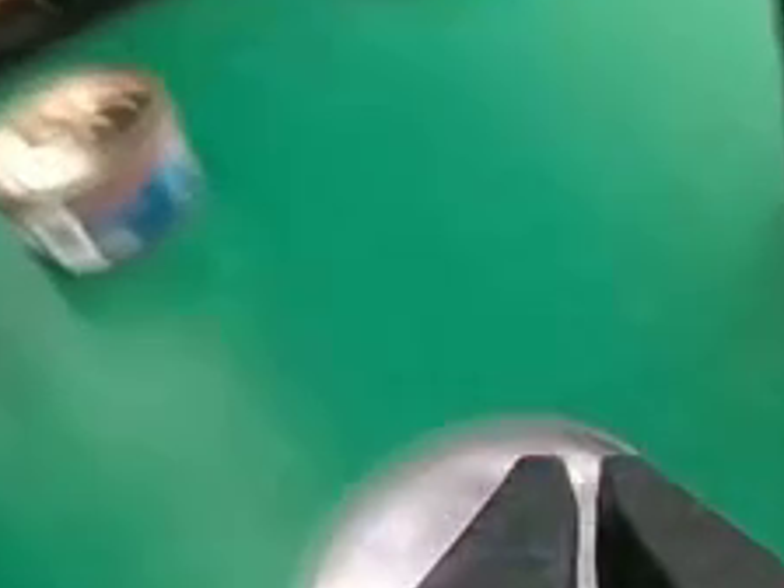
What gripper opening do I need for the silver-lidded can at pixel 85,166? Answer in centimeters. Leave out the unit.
7.8

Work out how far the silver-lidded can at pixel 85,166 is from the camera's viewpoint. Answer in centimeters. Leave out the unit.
44.5

